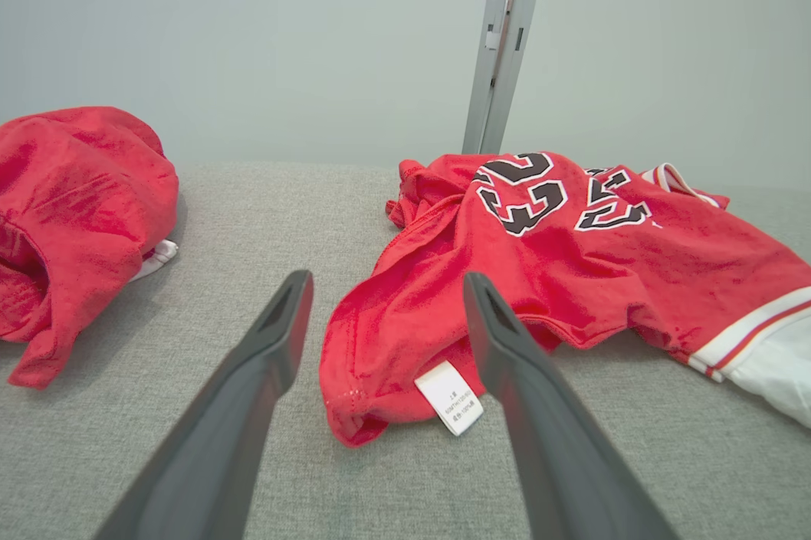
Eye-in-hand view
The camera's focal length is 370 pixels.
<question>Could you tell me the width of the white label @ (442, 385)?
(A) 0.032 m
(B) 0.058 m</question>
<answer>A</answer>
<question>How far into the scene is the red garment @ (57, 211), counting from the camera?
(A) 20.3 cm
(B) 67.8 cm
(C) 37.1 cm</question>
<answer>A</answer>
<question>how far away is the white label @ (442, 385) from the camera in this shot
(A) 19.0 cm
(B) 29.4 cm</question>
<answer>A</answer>
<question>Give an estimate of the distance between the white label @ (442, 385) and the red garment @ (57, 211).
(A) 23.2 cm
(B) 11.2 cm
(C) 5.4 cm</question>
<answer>A</answer>
